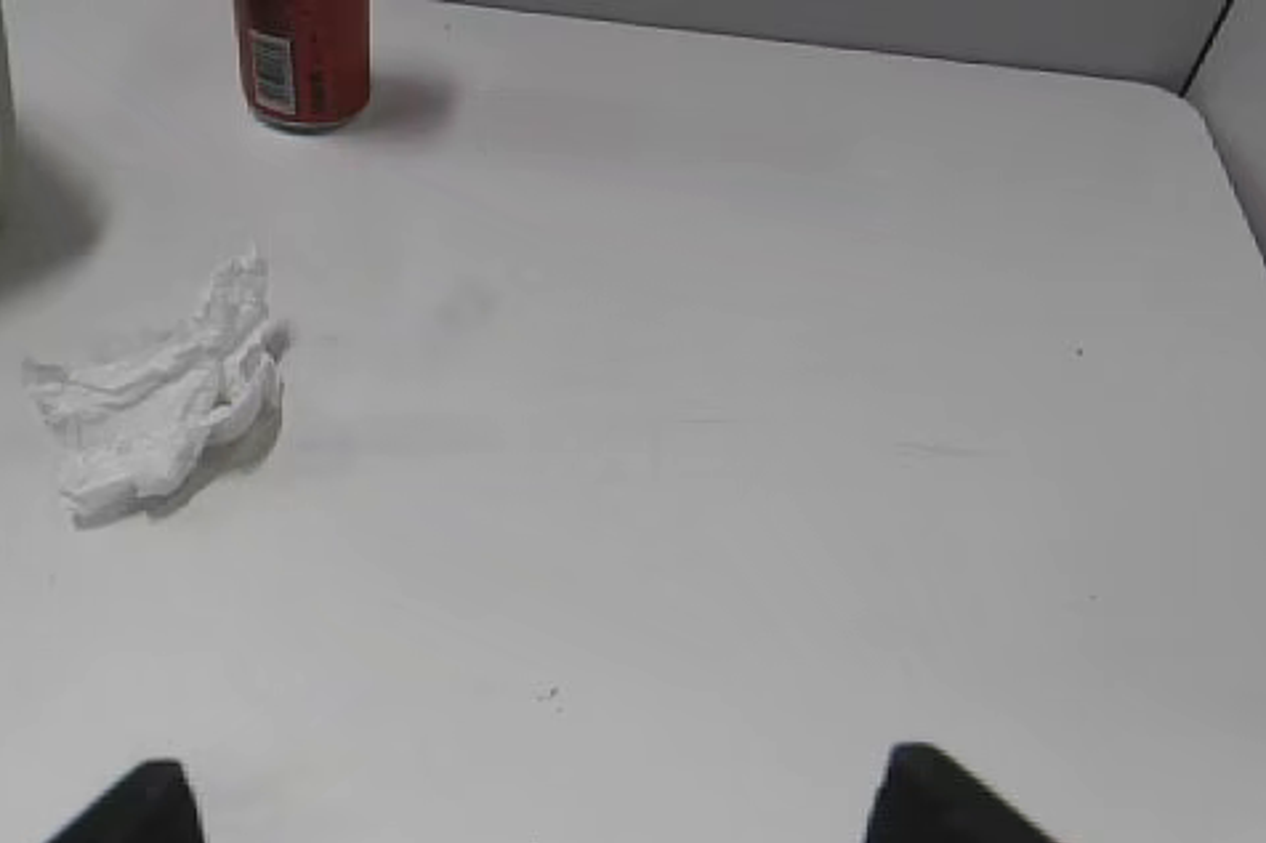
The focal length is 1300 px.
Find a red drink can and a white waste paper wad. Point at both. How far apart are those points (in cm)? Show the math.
Red drink can: at (304, 46), depth ≈ 54.4 cm
White waste paper wad: at (139, 413), depth ≈ 45.4 cm
Offset in the image plane ≈ 16.9 cm
Depth offset = 54.4 - 45.4 = 9.0 cm
Straight-line distance = √(offset in the image plane² + depth offset²) = √(16.9² + 9.0²) = 19.1 cm
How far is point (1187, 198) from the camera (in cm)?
59.5
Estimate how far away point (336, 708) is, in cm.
38.3
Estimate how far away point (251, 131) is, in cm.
57.2
